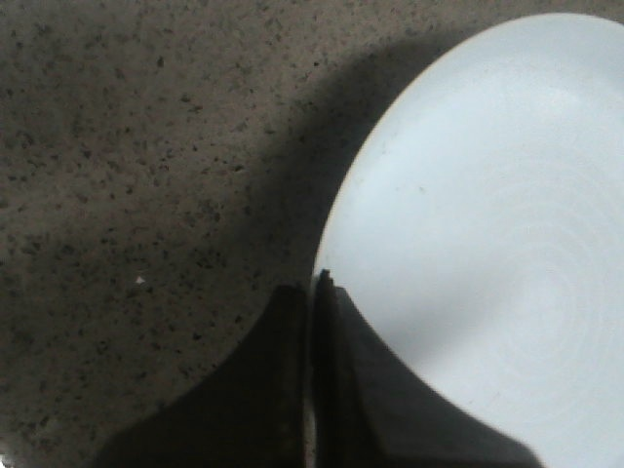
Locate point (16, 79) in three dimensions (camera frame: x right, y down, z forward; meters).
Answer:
(-0.086, -0.038, 0.139)

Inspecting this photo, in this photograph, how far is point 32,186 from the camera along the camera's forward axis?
13.8cm

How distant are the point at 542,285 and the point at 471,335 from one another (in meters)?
0.035

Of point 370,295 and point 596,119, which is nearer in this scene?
point 370,295

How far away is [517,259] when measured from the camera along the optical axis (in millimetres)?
175

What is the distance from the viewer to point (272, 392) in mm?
73

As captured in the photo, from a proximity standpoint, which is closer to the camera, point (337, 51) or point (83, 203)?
point (83, 203)

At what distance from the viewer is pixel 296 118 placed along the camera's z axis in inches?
6.76

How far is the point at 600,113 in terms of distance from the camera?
0.601ft

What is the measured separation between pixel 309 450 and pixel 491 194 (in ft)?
0.341

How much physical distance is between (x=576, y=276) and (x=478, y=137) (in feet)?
0.224

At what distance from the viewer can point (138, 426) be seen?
0.062m

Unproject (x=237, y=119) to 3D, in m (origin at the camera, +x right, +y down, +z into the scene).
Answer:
(-0.026, -0.032, 0.163)

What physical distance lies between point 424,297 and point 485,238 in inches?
1.23

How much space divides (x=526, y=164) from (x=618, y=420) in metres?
0.107

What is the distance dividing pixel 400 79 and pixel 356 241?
0.249 feet

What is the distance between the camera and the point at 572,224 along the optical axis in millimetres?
183

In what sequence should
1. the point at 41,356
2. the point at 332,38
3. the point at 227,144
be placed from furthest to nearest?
the point at 332,38
the point at 227,144
the point at 41,356

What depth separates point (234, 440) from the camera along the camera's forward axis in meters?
0.059

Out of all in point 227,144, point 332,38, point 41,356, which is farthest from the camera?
point 332,38

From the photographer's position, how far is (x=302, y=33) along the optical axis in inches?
6.96

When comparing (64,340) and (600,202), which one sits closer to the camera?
(64,340)

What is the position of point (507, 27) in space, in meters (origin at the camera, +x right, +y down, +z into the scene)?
(0.063, -0.059, 0.155)
